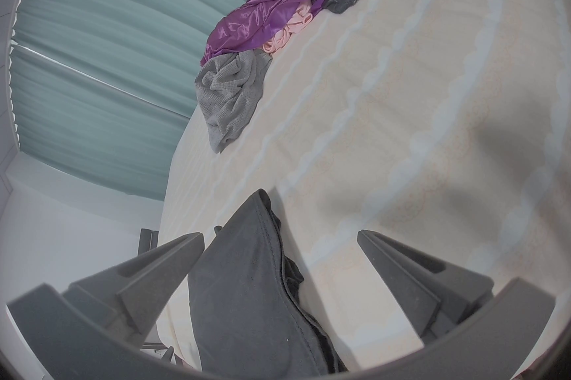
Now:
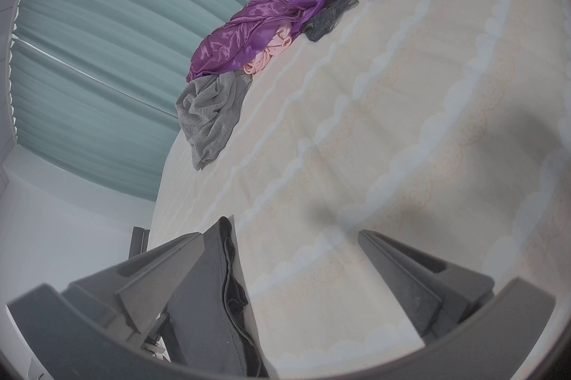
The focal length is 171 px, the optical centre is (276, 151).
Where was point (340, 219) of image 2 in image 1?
[411, 150]
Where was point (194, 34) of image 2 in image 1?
[199, 31]
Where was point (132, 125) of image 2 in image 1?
[137, 125]
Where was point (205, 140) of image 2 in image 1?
[229, 116]
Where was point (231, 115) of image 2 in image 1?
[254, 91]
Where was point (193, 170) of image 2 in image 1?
[211, 153]
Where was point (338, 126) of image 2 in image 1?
[386, 72]
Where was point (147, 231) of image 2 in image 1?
[155, 232]
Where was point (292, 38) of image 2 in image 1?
[313, 14]
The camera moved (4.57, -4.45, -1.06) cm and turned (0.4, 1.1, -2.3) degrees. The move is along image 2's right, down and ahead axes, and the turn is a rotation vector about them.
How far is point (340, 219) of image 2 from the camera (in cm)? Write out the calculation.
Same point in image 1: (411, 150)
Lens distortion: too large to triangulate
Estimated depth ≈ 11.2 cm
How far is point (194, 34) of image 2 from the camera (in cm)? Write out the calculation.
Same point in image 1: (199, 31)
Lens distortion: too large to triangulate
Estimated depth ≈ 111.7 cm
